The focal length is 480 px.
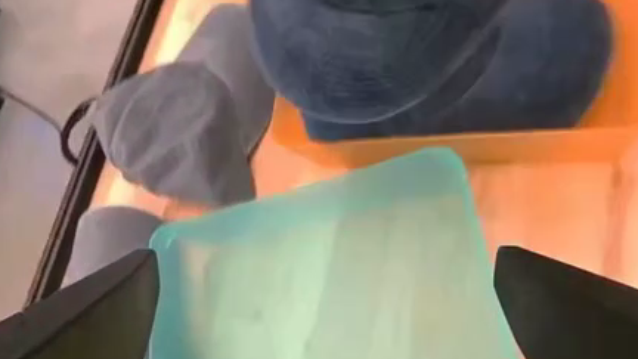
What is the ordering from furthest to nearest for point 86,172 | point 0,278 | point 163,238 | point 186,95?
1. point 0,278
2. point 86,172
3. point 186,95
4. point 163,238

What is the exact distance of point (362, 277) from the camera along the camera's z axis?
37.7cm

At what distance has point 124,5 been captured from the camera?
2.20 m

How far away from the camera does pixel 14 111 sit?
2.10 m

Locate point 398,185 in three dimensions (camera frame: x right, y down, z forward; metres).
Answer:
(0.059, 0.004, 0.369)

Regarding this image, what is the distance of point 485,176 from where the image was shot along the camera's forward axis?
368 mm

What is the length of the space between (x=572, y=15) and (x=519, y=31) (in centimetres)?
4.3

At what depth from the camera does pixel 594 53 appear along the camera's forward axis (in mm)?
343

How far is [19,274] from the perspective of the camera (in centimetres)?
171.8

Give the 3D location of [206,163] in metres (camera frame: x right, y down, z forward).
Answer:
(-0.099, -0.014, 0.410)

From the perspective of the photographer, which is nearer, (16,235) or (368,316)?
(368,316)

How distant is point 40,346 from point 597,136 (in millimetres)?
323

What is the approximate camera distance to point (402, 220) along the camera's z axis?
38.0 cm

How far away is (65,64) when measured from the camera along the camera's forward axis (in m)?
2.23

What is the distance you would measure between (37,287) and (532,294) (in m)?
0.52

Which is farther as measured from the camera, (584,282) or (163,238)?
(163,238)

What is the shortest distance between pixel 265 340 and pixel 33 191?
184.6 centimetres

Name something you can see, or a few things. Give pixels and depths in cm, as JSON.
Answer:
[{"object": "teal bin", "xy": [347, 308], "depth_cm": 37.2}]
